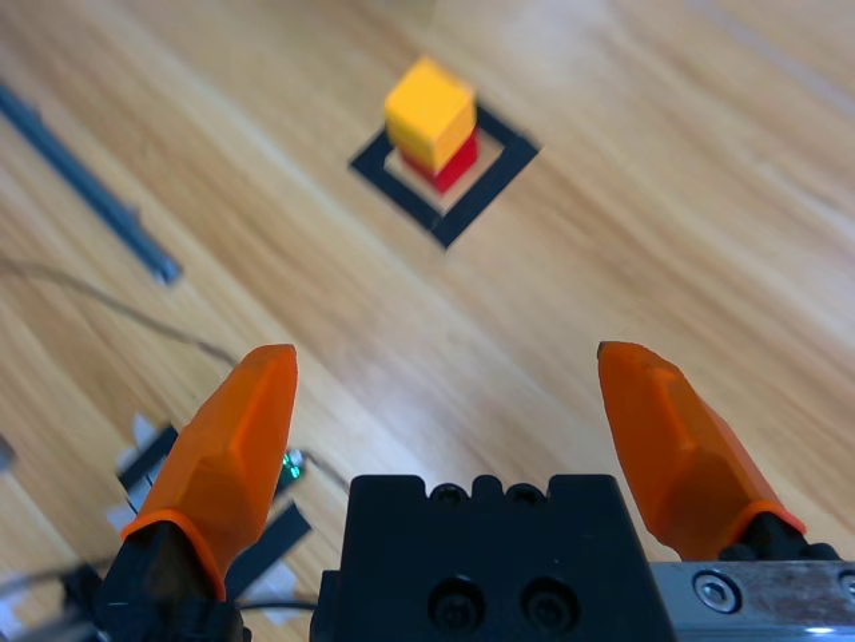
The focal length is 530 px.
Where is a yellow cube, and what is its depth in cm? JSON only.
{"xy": [432, 106], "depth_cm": 30.7}
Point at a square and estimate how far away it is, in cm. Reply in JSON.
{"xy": [517, 150], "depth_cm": 38.0}
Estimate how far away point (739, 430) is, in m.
0.34
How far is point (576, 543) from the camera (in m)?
0.07
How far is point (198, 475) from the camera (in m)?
0.10
